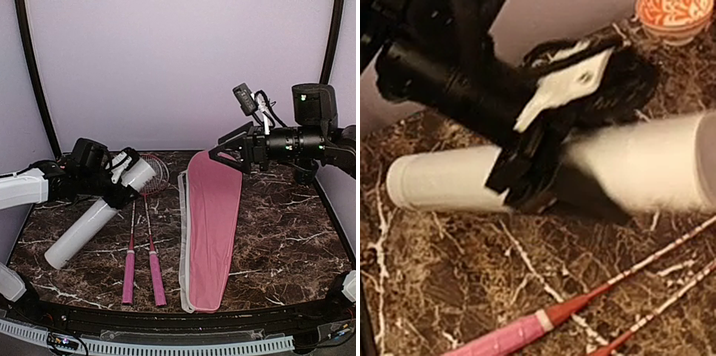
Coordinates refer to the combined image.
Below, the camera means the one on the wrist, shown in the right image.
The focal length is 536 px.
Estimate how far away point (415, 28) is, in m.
0.333
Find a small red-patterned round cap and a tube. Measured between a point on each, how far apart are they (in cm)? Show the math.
Small red-patterned round cap: at (674, 8), depth ≈ 78.9 cm
Tube: at (669, 163), depth ≈ 33.2 cm
Difference across the image ≈ 23.3 cm
Depth difference = 78.9 - 33.2 = 45.7 cm
Total distance = sqrt(difference across the image^2 + depth difference^2) = sqrt(23.3^2 + 45.7^2) = 51.3 cm
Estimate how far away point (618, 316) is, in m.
0.486
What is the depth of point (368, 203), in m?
0.681
